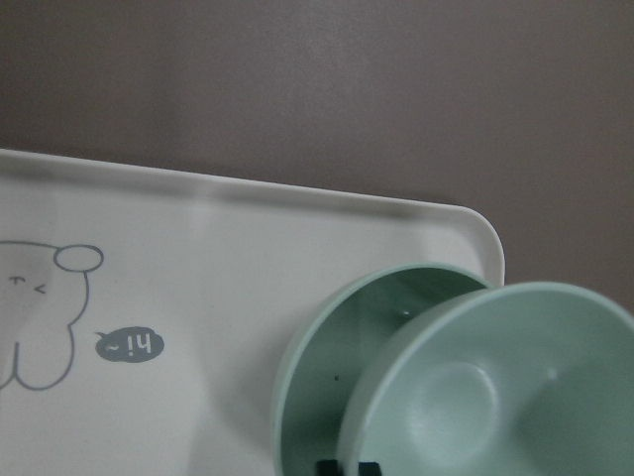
[INFO] the held bowl at (495, 398) distance from lens: 0.204 m.
[INFO] farther object (the point at (201, 424) | the point at (392, 342)): The point at (201, 424).
[INFO] the point at (536, 128) camera range: 0.305 m.
[INFO] distance the point at (176, 271) to the held bowl at (495, 398): 0.156 m.
